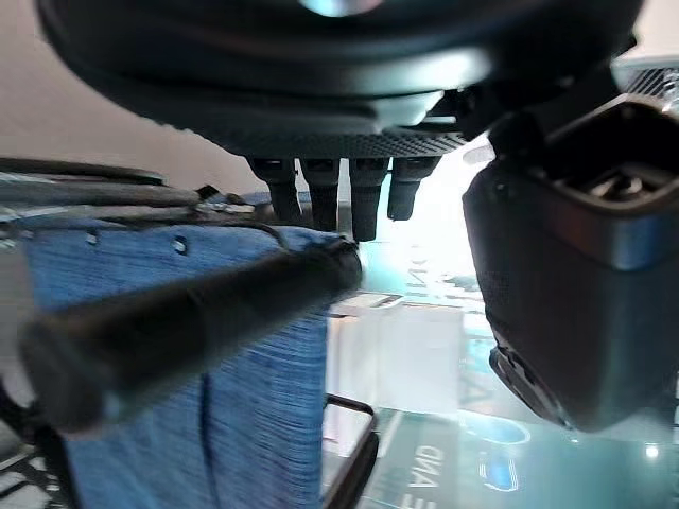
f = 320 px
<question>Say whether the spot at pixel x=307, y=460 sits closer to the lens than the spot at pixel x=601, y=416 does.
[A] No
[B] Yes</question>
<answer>A</answer>
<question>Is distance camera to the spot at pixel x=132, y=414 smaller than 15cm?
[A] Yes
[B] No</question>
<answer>A</answer>
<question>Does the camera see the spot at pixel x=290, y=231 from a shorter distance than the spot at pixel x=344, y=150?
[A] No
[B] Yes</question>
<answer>A</answer>
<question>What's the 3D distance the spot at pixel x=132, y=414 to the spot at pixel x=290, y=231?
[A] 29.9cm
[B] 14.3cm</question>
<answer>B</answer>
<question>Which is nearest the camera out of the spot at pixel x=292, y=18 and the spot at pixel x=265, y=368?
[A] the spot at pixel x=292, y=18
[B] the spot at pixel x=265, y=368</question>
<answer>A</answer>
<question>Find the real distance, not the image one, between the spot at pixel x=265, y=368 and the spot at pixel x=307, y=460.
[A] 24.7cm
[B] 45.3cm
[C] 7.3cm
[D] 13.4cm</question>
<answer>C</answer>
